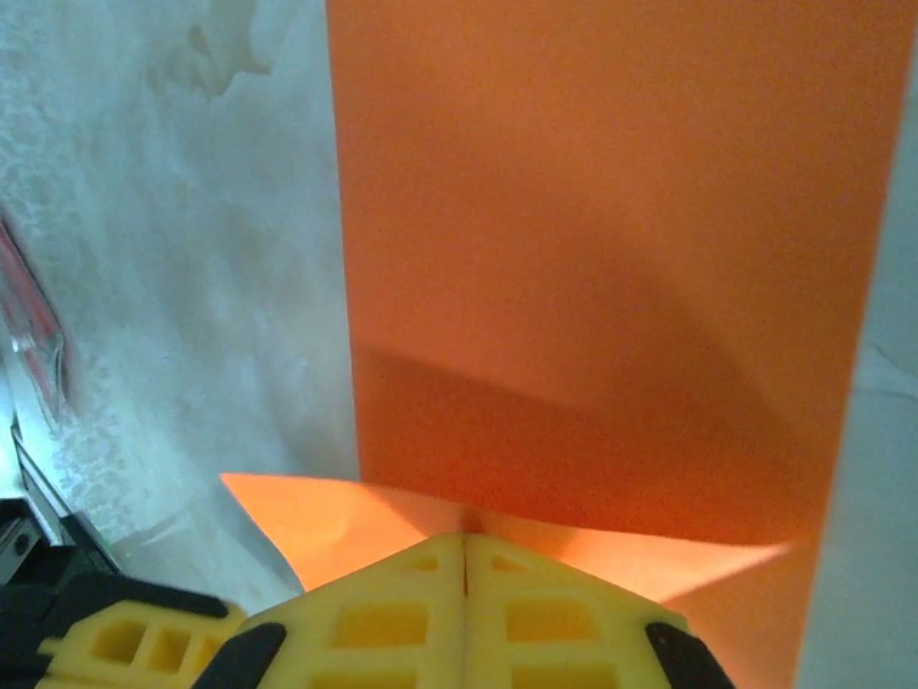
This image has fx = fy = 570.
(1) the flat strip at column 603, row 260 less than 10 cm from the end effector fingertips
Return a boolean.
Solution: True
